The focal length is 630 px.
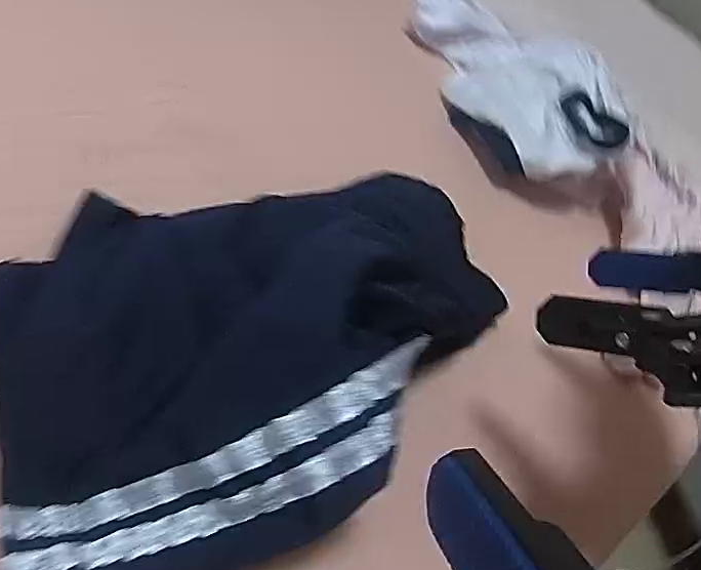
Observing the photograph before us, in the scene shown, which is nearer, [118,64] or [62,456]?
[62,456]

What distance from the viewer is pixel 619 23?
0.803 metres

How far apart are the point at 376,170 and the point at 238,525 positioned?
27.2 cm

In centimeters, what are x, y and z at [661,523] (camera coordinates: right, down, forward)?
(54.5, 38.2, 91.3)

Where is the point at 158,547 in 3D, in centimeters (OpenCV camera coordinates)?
(-6.2, 9.2, 19.8)

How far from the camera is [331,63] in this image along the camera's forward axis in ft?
1.615

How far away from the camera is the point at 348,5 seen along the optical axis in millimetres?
583

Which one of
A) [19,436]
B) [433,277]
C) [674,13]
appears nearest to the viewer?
[19,436]

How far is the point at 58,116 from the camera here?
32.9 cm

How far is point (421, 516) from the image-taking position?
0.910ft

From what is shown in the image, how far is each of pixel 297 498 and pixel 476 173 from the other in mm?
325

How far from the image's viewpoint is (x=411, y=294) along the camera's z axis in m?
0.273

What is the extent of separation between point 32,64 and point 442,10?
1.259 ft

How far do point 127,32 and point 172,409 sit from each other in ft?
1.013

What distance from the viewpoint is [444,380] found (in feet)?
1.092

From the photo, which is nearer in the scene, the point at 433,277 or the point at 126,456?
the point at 126,456

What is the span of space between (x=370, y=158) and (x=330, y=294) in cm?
21.1

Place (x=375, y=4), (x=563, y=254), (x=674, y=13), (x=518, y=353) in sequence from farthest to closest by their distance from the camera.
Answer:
(x=674, y=13) → (x=375, y=4) → (x=563, y=254) → (x=518, y=353)

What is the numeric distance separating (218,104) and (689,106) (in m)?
0.658

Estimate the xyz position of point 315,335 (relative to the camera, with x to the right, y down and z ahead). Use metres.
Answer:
(-0.013, 0.019, 0.232)

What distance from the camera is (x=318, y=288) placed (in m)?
0.238

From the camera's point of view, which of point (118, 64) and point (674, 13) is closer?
point (118, 64)

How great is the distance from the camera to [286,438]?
8.71 inches
